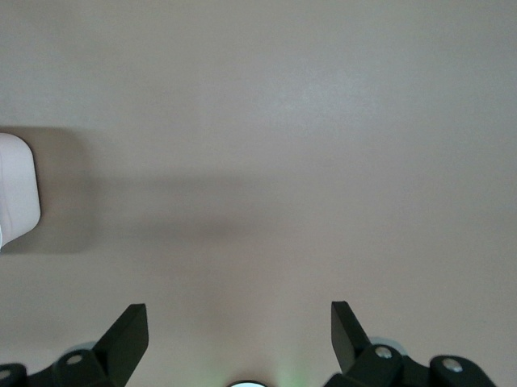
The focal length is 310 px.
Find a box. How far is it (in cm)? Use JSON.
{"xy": [15, 189], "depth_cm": 54.0}
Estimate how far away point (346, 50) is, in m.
0.560
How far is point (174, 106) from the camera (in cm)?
58.6
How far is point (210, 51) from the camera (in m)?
0.564
